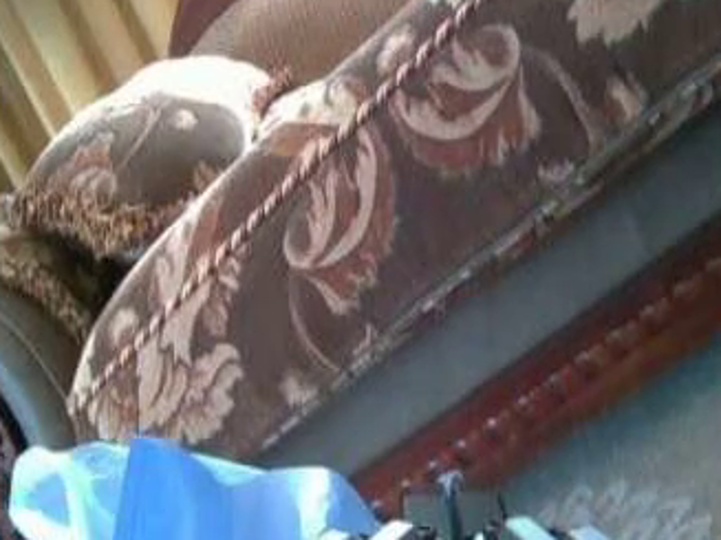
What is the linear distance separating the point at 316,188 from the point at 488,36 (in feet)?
0.672

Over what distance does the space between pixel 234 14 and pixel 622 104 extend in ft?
3.977

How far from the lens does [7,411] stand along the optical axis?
917mm

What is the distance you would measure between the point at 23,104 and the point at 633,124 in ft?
7.821

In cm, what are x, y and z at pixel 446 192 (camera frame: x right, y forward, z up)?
(8.5, 70.1, 5.7)

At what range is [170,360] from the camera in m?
0.793

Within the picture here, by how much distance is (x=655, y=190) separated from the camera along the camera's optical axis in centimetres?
74.6

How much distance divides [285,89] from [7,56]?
4.686ft

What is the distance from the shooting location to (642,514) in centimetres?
75.3

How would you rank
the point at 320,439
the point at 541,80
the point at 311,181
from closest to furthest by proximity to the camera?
the point at 541,80
the point at 311,181
the point at 320,439

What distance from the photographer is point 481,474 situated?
0.827 meters

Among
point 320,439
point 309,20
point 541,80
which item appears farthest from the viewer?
point 309,20

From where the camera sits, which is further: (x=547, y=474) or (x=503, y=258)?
(x=547, y=474)

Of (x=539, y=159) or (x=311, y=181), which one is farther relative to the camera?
(x=311, y=181)

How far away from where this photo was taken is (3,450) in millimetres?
921

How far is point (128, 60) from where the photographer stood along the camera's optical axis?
2434 mm

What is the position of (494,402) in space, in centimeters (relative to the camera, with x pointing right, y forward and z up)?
(15.5, 81.5, -11.4)

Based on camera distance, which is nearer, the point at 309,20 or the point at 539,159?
the point at 539,159

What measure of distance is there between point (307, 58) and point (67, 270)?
0.751 meters

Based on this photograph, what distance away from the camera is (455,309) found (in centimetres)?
73.9

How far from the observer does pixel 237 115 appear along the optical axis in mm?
1139

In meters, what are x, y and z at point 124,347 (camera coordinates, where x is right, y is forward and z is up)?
(-0.261, 0.813, -0.065)

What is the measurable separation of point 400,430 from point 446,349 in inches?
3.75
